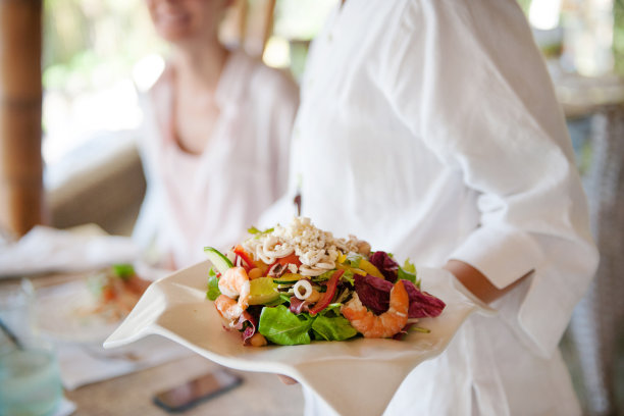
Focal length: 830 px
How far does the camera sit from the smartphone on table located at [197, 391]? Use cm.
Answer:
Around 106.1 cm.
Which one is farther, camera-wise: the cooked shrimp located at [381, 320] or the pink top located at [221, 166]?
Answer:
The pink top.
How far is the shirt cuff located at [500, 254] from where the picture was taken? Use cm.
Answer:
Around 92.9 cm.
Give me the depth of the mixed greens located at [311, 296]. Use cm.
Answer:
Around 77.7 cm.
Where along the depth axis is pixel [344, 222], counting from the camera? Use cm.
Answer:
Around 103.4 cm.
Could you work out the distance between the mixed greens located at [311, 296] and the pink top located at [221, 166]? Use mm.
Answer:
Around 889 mm.
